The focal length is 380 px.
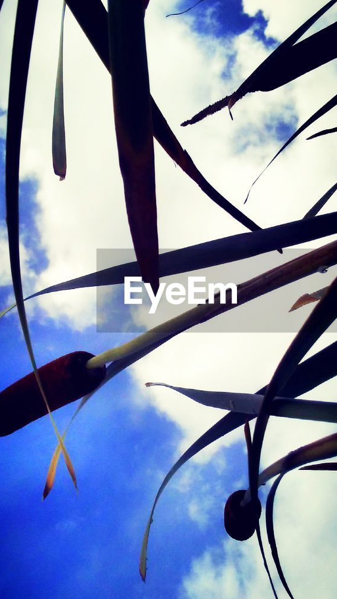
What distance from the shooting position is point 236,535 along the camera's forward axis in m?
0.46

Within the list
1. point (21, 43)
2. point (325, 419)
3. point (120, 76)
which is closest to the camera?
point (120, 76)

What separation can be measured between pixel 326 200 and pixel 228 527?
51 centimetres

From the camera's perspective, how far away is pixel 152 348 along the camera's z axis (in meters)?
0.49

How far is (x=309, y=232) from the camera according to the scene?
16.5 inches

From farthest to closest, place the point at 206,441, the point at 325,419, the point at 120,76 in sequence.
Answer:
the point at 206,441, the point at 325,419, the point at 120,76

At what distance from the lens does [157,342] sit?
0.47m

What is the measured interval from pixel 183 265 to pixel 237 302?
72 mm

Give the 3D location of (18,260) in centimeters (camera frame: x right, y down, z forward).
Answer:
(-14, -4, 34)

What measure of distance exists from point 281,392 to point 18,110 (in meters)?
0.44

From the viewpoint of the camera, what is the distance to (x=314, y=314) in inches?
15.0

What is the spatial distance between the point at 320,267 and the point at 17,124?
34 centimetres

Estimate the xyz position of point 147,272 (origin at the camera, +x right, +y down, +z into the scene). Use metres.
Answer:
(-0.02, -0.02, 0.28)

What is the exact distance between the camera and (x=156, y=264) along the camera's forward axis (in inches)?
10.9

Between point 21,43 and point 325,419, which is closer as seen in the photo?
point 21,43

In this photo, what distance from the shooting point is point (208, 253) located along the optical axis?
1.37 ft

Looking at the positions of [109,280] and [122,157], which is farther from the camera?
[109,280]

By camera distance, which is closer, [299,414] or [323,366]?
[299,414]

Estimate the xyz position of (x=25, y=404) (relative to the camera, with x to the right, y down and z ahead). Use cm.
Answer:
(-16, 12, 42)

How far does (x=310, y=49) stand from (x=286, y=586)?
723mm

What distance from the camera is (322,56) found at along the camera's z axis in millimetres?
508

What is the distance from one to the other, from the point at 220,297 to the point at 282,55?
0.35 m

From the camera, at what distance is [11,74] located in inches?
11.5
